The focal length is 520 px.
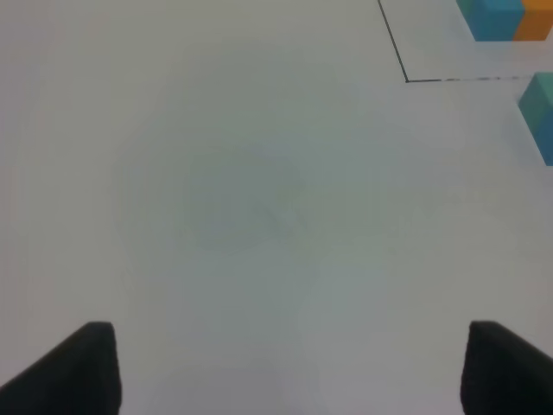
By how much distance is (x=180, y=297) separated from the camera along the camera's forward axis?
370 millimetres

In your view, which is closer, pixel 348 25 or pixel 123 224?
pixel 123 224

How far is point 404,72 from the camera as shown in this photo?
1.690ft

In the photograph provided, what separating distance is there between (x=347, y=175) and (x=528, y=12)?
272mm

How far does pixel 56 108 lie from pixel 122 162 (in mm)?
92

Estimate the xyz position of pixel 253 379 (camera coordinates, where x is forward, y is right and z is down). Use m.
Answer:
(0.338, -0.014, 0.111)

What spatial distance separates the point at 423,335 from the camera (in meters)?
0.358

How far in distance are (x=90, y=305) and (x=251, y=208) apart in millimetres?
138

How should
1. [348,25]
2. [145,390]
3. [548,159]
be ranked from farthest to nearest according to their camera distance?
[348,25], [548,159], [145,390]

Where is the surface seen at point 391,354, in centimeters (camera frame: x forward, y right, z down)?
(35.0, 7.7, 9.9)

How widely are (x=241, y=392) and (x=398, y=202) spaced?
0.193 metres

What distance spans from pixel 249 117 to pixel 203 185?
0.283 ft

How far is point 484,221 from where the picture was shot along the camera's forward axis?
0.414 meters

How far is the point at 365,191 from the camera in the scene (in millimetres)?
429

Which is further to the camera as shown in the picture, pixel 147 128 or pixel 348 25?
pixel 348 25

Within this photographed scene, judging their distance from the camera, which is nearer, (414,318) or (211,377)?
(211,377)

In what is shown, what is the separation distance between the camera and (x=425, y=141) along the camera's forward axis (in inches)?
18.21

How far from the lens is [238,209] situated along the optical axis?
416 millimetres

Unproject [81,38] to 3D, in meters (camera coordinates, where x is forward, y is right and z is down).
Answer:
(0.535, -0.195, -0.168)

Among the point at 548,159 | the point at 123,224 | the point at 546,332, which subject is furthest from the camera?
the point at 548,159

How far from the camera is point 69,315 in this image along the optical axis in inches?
14.16

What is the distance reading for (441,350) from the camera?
0.352 metres

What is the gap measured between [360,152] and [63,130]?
0.849ft
